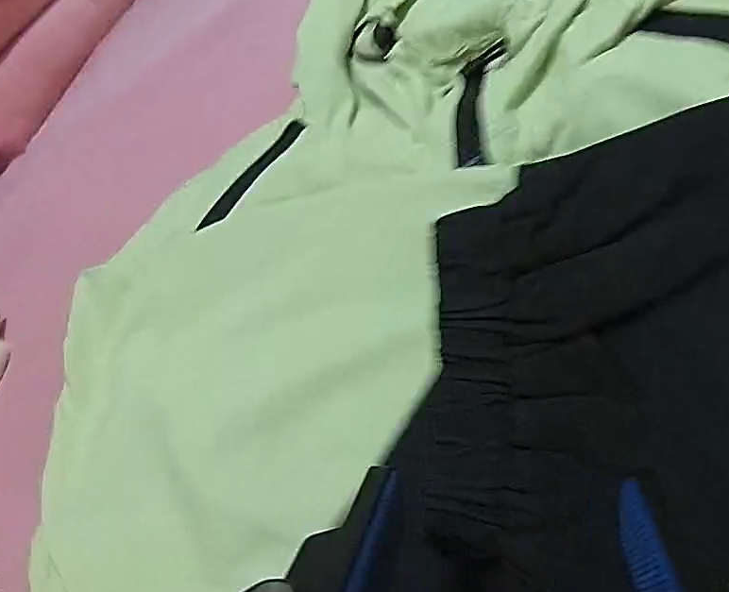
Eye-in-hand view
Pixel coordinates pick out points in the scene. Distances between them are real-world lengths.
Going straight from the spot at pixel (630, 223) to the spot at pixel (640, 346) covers 42mm.
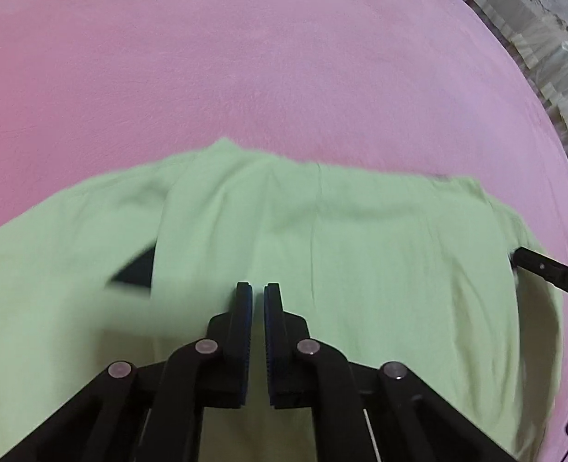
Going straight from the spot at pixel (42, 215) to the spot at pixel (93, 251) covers 51mm.
